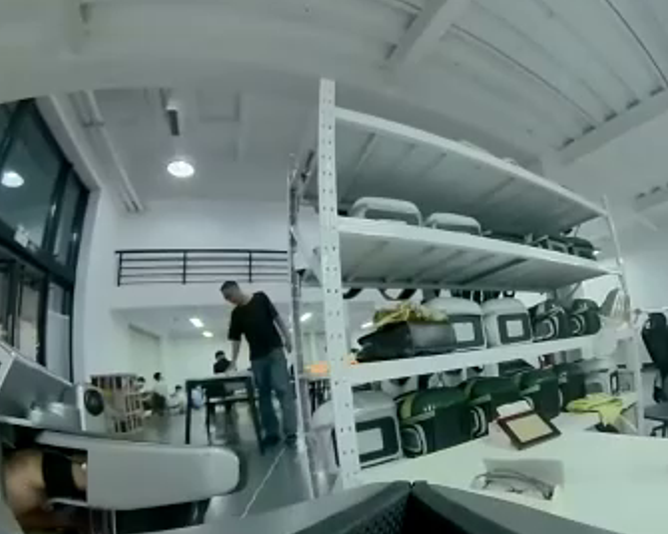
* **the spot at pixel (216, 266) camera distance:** 659.9 centimetres
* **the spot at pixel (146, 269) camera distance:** 618.2 centimetres
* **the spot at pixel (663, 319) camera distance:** 146.6 centimetres
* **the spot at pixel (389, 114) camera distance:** 214.7 centimetres
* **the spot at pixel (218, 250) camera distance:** 651.0 centimetres
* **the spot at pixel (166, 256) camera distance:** 632.3 centimetres
